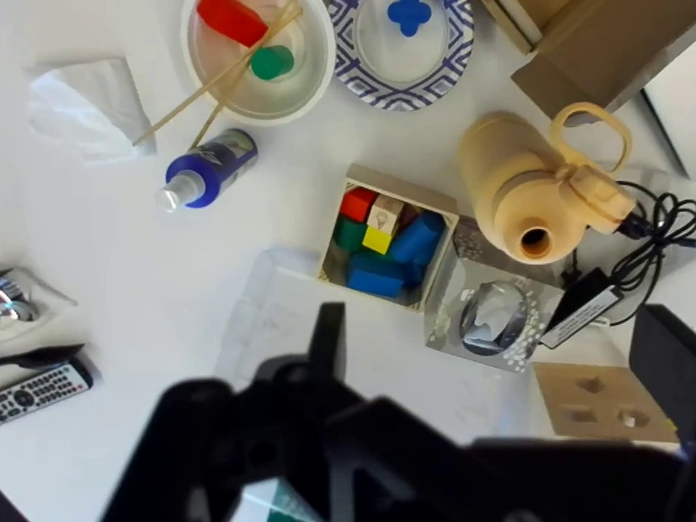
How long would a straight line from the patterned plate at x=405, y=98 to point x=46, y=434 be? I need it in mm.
About 751 millimetres.

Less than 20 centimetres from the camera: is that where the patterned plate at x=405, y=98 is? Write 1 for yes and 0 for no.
0

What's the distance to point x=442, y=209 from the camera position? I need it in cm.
About 58.6 centimetres.

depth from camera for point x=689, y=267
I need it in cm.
About 60.0 centimetres.

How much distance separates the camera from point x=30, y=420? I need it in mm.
About 854 millimetres.

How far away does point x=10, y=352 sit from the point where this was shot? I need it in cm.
About 79.7 centimetres.

